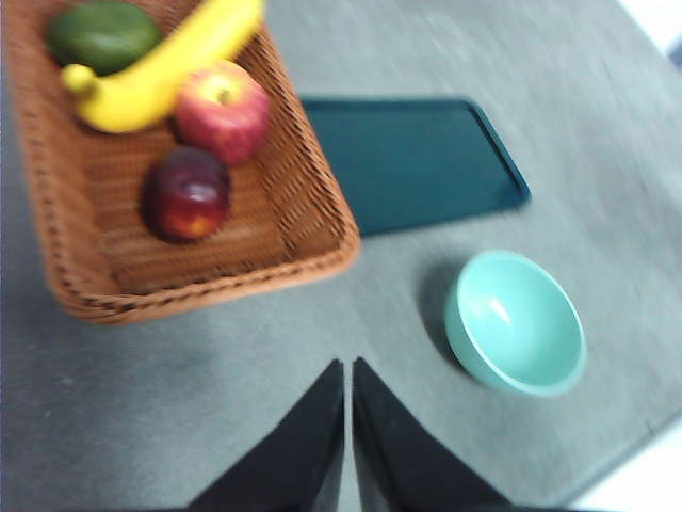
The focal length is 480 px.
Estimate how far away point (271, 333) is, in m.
0.362
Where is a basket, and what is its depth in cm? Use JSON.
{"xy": [310, 213], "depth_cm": 37.7}
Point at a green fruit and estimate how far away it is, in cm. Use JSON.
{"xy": [102, 32], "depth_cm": 36.1}
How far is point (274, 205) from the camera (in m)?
0.402
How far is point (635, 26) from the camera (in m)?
0.959
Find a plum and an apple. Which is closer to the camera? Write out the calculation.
Plum: at (187, 192), depth ≈ 31.2 cm
Apple: at (222, 110), depth ≈ 34.9 cm
Comparison: 31.2 < 34.9
Closer to the camera: plum
